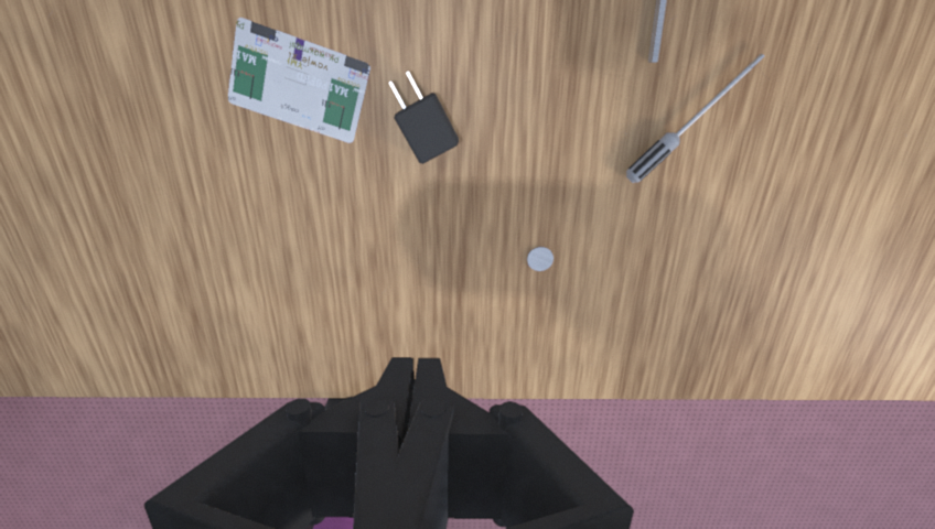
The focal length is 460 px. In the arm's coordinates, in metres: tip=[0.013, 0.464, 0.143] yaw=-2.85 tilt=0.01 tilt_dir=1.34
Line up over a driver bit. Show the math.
Driver bit: at (657, 31)
Where the gripper would land: (449, 172)
Error right in the picture: about 0.129 m
Error up in the picture: about 0.094 m
Picture right, in the arm's axes = (cos(yaw), sin(yaw)) = (cos(-2.85), sin(-2.85)) = (-0.958, -0.287)
Picture up, in the arm's axes = (-sin(yaw), cos(yaw)) = (0.287, -0.958)
Move = error right * picture right + error up * picture up = 0.129 * (-0.958, -0.287) + 0.094 * (0.287, -0.958) = (-0.097, -0.127) m
Goal = tip + move = (0.013, 0.464) + (-0.097, -0.127) = (-0.084, 0.337) m
Distance to move = sqrt((-0.097)^2 + (-0.127)^2) = 0.160 m
Lined up to begin with (within 0.02 m)? 0.160 >= 0.02, so no
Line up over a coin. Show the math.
Coin: at (540, 258)
Where the gripper would land: (449, 172)
Error right in the picture: about 0.072 m
Error up in the picture: about -0.064 m
Picture right, in the arm's axes = (cos(yaw), sin(yaw)) = (cos(-2.85), sin(-2.85)) = (-0.958, -0.287)
Picture up, in the arm's axes = (-sin(yaw), cos(yaw)) = (0.287, -0.958)
Move = error right * picture right + error up * picture up = 0.072 * (-0.958, -0.287) + (-0.064) * (0.287, -0.958) = (-0.087, 0.041) m
Goal = tip + move = (0.013, 0.464) + (-0.087, 0.041) = (-0.074, 0.505) m
Distance to move = sqrt((-0.087)^2 + 0.041^2) = 0.096 m
Lined up to begin with (within 0.02 m)? 0.096 >= 0.02, so no
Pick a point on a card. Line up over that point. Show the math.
Card: at (297, 81)
Where the gripper would land: (449, 172)
Error right in the picture: about -0.101 m
Error up in the picture: about 0.059 m
Picture right, in the arm's axes = (cos(yaw), sin(yaw)) = (cos(-2.85), sin(-2.85)) = (-0.958, -0.287)
Picture up, in the arm's axes = (-sin(yaw), cos(yaw)) = (0.287, -0.958)
Move = error right * picture right + error up * picture up = -0.101 * (-0.958, -0.287) + 0.059 * (0.287, -0.958) = (0.114, -0.028) m
Goal = tip + move = (0.013, 0.464) + (0.114, -0.028) = (0.127, 0.436) m
Distance to move = sqrt(0.114^2 + (-0.028)^2) = 0.117 m
Lined up to begin with (within 0.02 m)? 0.117 >= 0.02, so no
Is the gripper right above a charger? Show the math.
Charger: at (425, 126)
Where the gripper would land: (449, 172)
Error right in the picture: about -0.016 m
Error up in the picture: about 0.035 m
Picture right, in the arm's axes = (cos(yaw), sin(yaw)) = (cos(-2.85), sin(-2.85)) = (-0.958, -0.287)
Picture up, in the arm's axes = (-sin(yaw), cos(yaw)) = (0.287, -0.958)
Move = error right * picture right + error up * picture up = -0.016 * (-0.958, -0.287) + 0.035 * (0.287, -0.958) = (0.025, -0.029) m
Goal = tip + move = (0.013, 0.464) + (0.025, -0.029) = (0.038, 0.435) m
Distance to move = sqrt(0.025^2 + (-0.029)^2) = 0.038 m
Lined up (within 0.02 m)? 0.038 >= 0.02, so no
